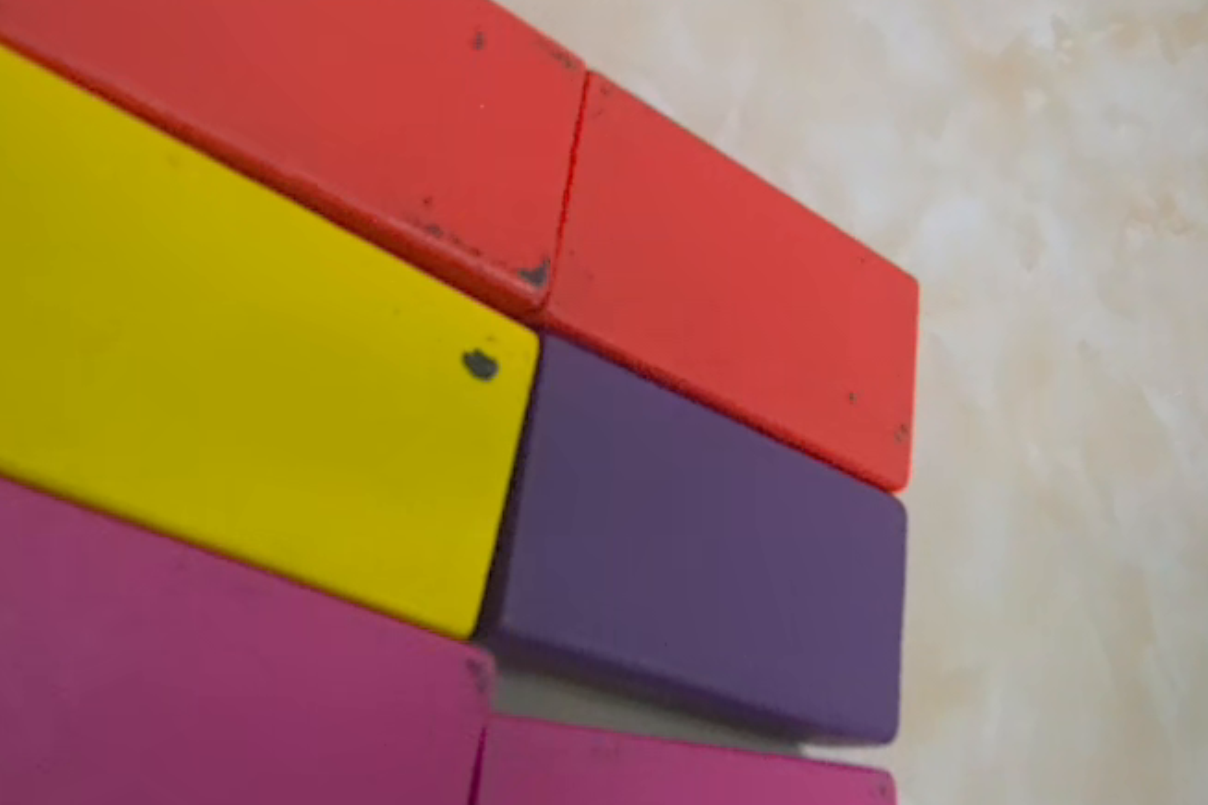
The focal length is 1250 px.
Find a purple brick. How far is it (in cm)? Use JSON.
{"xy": [702, 564], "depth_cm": 13.6}
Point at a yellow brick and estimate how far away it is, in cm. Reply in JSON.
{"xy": [63, 303], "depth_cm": 9.7}
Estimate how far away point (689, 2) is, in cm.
17.5
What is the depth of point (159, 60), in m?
0.106
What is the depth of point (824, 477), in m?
0.152
